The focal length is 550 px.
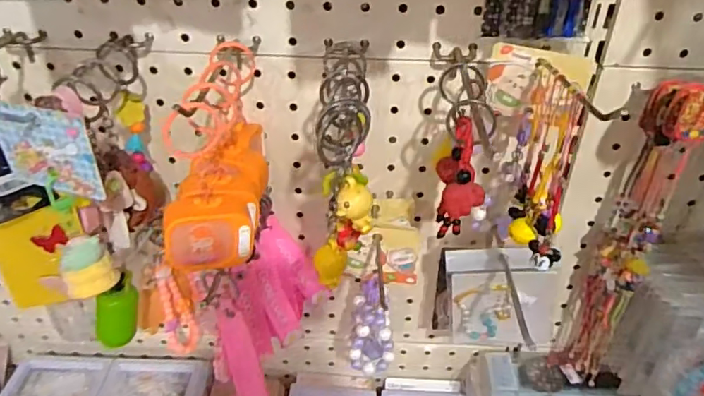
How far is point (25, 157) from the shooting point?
11.77 inches

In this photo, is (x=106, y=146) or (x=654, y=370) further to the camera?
(x=654, y=370)

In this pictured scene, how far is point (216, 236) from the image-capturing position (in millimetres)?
308

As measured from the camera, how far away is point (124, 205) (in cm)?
36.4

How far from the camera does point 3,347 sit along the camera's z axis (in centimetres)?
56.8

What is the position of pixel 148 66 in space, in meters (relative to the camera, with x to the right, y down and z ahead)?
(-0.145, -0.094, 0.392)

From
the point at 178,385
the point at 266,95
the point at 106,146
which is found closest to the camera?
the point at 106,146

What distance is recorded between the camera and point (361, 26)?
14.56 inches

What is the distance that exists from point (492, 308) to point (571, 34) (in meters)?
0.222

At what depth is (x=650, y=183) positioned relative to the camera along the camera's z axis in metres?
0.386

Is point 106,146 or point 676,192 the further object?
point 676,192

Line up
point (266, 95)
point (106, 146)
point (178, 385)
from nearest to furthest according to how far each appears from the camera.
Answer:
point (106, 146) → point (266, 95) → point (178, 385)

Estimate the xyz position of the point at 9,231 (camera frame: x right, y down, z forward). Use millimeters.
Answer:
(-238, 23, 384)

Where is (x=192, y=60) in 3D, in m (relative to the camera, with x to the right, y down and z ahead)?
(-0.113, -0.098, 0.391)

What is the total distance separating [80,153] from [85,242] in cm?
6.4

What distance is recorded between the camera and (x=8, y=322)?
1.851 feet

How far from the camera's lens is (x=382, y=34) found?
372mm

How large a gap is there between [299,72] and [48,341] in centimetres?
40.6

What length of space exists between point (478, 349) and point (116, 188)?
379mm

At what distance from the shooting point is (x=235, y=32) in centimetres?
37.5

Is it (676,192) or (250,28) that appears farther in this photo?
(676,192)

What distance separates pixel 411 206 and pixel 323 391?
0.254 metres

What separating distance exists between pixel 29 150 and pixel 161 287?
0.191 metres
